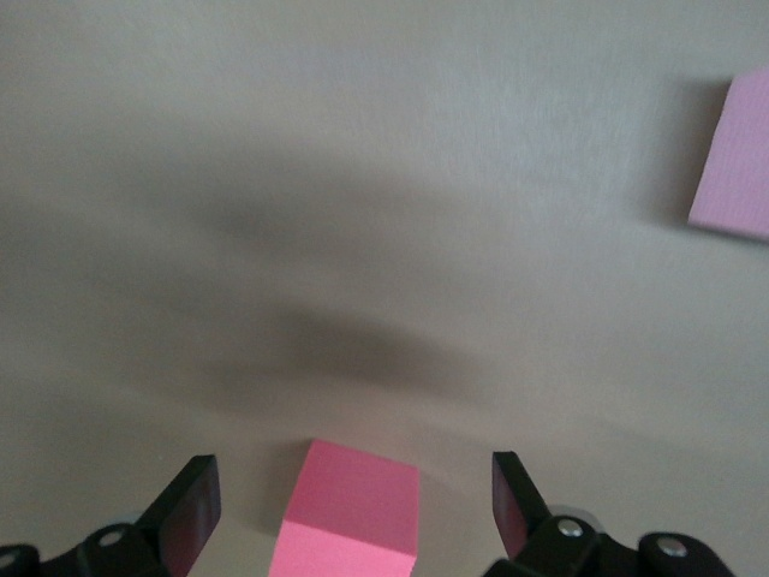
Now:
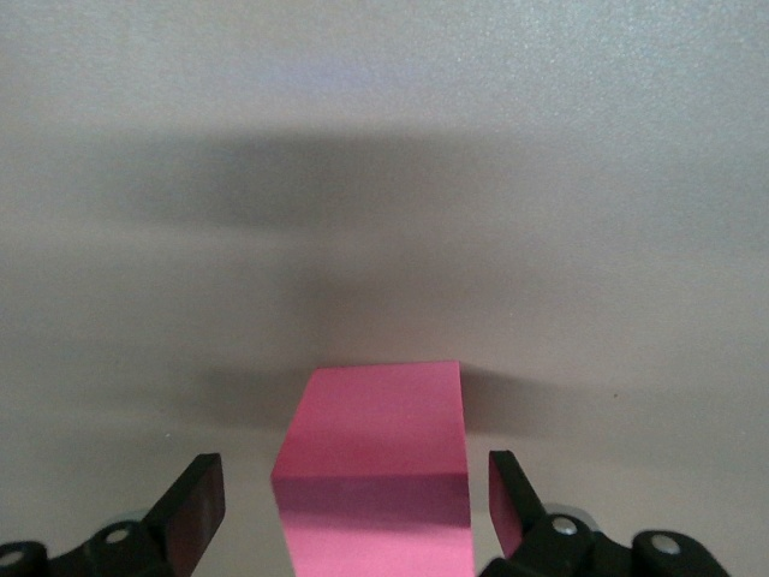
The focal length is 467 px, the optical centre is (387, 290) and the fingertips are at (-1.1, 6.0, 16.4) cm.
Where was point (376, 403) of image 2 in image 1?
[355, 483]
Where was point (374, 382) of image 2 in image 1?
[358, 465]
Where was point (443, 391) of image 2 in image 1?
[405, 489]
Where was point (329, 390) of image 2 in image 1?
[325, 460]
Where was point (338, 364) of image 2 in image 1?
[331, 441]
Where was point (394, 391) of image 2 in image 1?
[369, 477]
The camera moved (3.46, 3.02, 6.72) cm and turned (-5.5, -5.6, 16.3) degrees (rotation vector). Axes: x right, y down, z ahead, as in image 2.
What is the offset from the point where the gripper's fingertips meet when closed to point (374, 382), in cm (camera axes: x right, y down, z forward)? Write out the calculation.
Match in image 1: (358, 465)
Lens distortion: small
Corrected for the turn = (358, 465) rotated by (5.5, 5.6, -16.3) degrees = (446, 411)
Parallax in x = 446 - 374 = 72 px
Pixels from centre = 446 - 387 = 59 px
Depth = (focal length * move right - pixels from centre * move ahead) / parallax = (467 * 3.46 - 59 * 6.72) / 72 = (1615.82 - 396.48) / 72 = 1219.34 / 72 = 16.9 cm
Right of the camera = (x - centre x) * depth / focal length = (374 - 387) * 16.9 / 467 = -0.5 cm
Down from the camera = (y - centre y) * depth / focal length = (382 - 290) * 16.9 / 467 = 3.3 cm
From the fingertips = (right, down, depth) - fingertips = (-0.5, 3.3, 16.9) - (-1.1, 6.0, 16.4) = (0.6, -2.7, 0.5) cm
If I closed now, would that point be between the fingertips? no
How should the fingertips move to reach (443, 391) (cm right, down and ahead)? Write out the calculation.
Match in image 1: (405, 489)
Lens distortion: small
Corrected for the turn = (405, 489) rotated by (5.5, 5.6, -16.3) degrees = (497, 422)
Parallax in x = 497 - 443 = 54 px
Pixels from centre = 497 - 387 = 110 px
Depth = (focal length * move right - pixels from centre * move ahead) / parallax = (467 * 3.46 - 110 * 6.72) / 54 = (1615.82 - 739.2) / 54 = 876.62 / 54 = 16.2 cm
Right of the camera = (x - centre x) * depth / focal length = (443 - 387) * 16.2 / 467 = 1.9 cm
Down from the camera = (y - centre y) * depth / focal length = (391 - 290) * 16.2 / 467 = 3.5 cm
From the fingertips = (right, down, depth) - fingertips = (1.9, 3.5, 16.2) - (-1.1, 6.0, 16.4) = (3.0, -2.5, -0.2) cm
If I closed now, would that point be between the fingertips? no
